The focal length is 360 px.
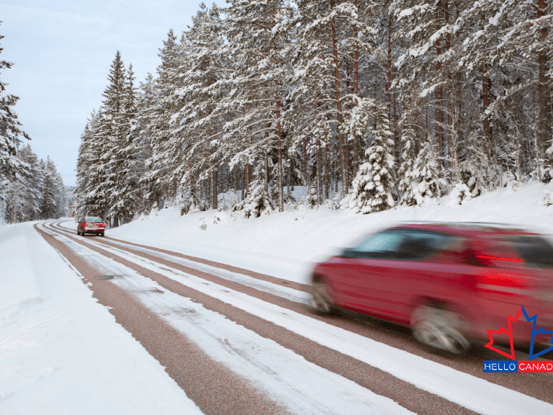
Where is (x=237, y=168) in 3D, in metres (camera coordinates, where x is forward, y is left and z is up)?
(41.66, 4.62, 4.46)

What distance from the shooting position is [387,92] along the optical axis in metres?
22.7

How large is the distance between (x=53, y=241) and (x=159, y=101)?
604 inches

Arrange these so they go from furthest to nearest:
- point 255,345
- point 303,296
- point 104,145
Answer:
point 104,145
point 303,296
point 255,345

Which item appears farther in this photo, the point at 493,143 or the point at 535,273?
the point at 493,143

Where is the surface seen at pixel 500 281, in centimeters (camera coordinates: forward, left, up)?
(411, -238, -79)

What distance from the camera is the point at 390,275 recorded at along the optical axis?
5.16 m

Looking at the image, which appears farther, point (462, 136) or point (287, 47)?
point (462, 136)

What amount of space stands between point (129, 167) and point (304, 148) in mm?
19213

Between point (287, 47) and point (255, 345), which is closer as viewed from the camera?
point (255, 345)

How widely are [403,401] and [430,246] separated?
7.11ft

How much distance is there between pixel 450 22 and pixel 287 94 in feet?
31.1

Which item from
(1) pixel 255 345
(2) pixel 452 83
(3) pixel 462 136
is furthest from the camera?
(3) pixel 462 136

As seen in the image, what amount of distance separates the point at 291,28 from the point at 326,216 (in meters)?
9.57

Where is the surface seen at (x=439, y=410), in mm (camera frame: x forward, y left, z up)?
(3226, -1377, -1728)

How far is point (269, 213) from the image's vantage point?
21.7 meters

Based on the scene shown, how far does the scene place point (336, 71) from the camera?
1818 centimetres

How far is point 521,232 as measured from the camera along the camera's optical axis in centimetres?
458

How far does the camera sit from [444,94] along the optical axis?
20.3 meters

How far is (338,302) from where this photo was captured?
606cm

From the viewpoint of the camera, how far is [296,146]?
18786 millimetres

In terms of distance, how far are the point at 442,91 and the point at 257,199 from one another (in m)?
11.3

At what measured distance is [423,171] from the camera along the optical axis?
52.8 feet
